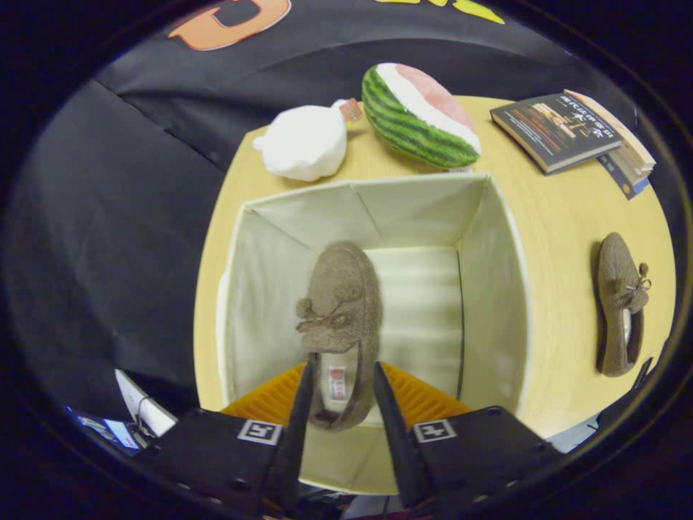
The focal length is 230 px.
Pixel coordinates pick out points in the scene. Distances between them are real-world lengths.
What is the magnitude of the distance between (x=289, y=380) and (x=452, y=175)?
0.170 meters

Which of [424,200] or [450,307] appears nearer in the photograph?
[424,200]

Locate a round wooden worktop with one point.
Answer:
(553, 217)

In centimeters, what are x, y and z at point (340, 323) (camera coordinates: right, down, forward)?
(-0.5, 6.0, 18.5)

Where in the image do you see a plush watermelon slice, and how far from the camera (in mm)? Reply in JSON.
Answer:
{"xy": [419, 115], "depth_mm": 225}

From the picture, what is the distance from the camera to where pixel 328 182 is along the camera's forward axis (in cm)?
36.6

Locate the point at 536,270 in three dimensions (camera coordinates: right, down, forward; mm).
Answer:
(244, 14, 224)

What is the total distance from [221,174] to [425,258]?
0.869 metres

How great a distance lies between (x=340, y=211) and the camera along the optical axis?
0.615ft

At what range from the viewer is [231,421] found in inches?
2.34

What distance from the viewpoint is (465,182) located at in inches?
5.03

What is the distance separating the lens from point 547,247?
225 mm

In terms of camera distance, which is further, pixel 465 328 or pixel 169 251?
pixel 169 251

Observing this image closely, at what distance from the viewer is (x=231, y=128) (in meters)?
0.565

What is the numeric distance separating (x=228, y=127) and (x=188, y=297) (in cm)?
72.9

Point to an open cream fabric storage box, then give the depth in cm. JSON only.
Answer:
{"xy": [495, 238], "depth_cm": 13.0}

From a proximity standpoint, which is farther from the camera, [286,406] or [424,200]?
[424,200]

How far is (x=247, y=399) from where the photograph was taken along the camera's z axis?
85mm

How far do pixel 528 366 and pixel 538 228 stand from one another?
0.263 metres

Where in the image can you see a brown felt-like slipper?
(343, 303)

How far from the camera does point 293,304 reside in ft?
0.731
